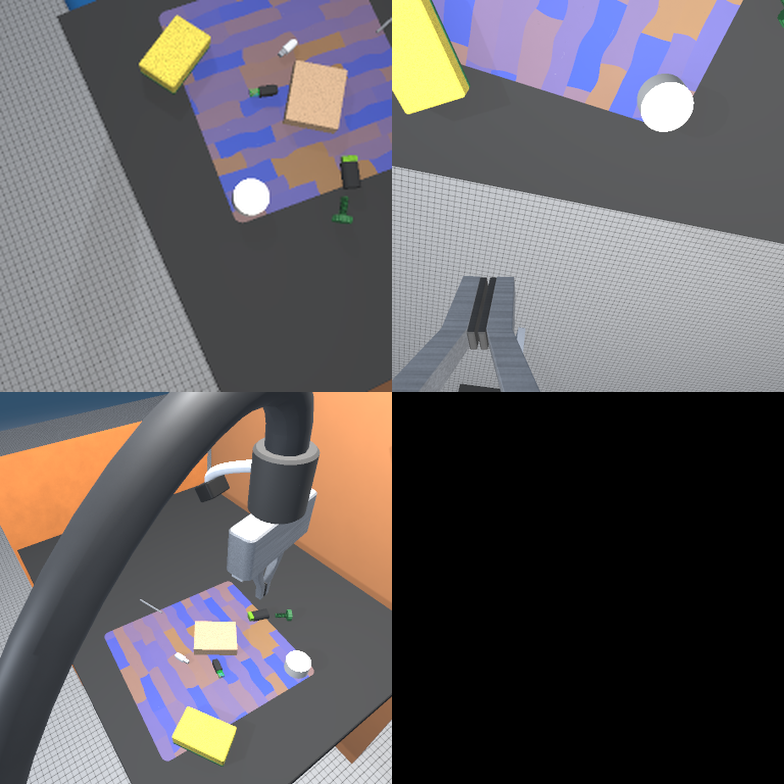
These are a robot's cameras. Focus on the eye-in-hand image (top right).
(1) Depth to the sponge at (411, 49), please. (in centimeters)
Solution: I'd estimate 35.9 centimeters.
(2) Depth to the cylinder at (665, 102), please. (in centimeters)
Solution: I'd estimate 40.5 centimeters.
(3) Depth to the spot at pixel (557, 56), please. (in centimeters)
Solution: I'd estimate 39.9 centimeters.
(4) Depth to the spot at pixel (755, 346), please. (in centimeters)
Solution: I'd estimate 211.4 centimeters.
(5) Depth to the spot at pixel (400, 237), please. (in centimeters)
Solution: I'd estimate 159.7 centimeters.
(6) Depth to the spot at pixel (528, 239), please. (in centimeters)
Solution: I'd estimate 163.5 centimeters.
